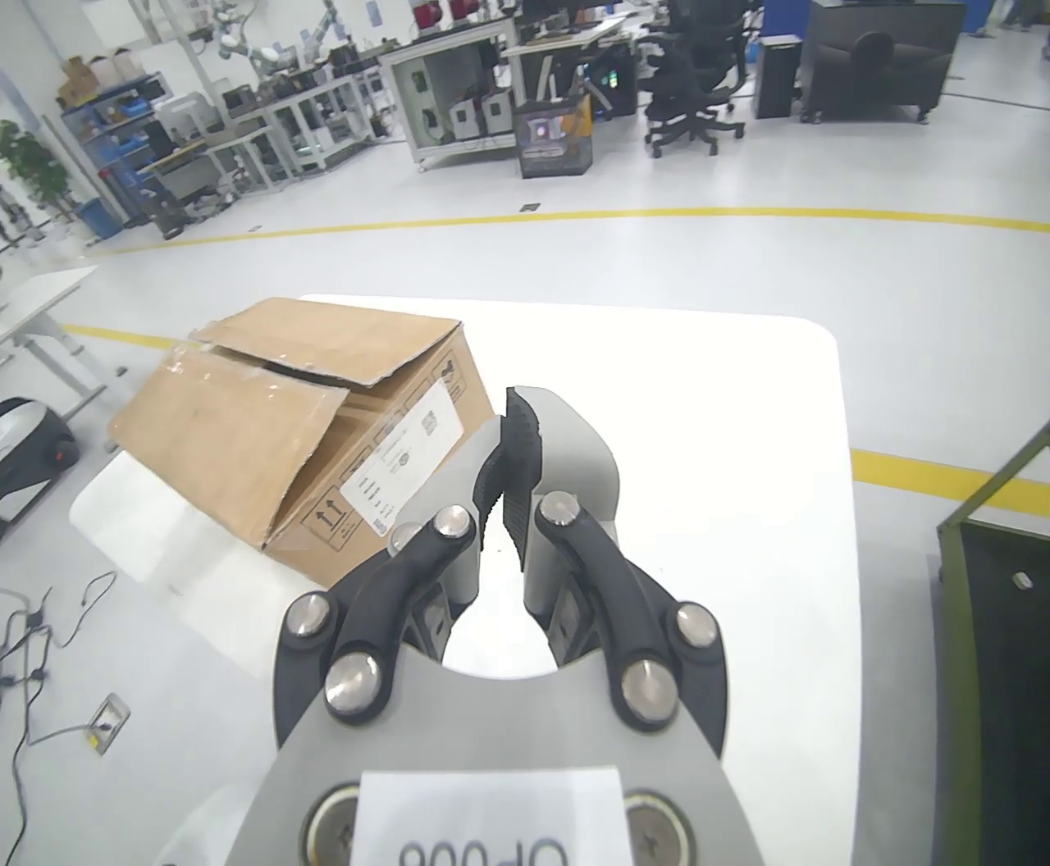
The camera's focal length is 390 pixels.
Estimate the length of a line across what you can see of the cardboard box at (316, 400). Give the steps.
Physical span ≈ 22.7 cm
Edge pixels: (216, 521), (390, 313)
Span in pixels = √((390 − 216)² + (521 − 313)²) = 271 px
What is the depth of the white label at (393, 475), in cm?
33.5
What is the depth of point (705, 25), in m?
2.063
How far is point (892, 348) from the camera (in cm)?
116.9
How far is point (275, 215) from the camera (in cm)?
358.6
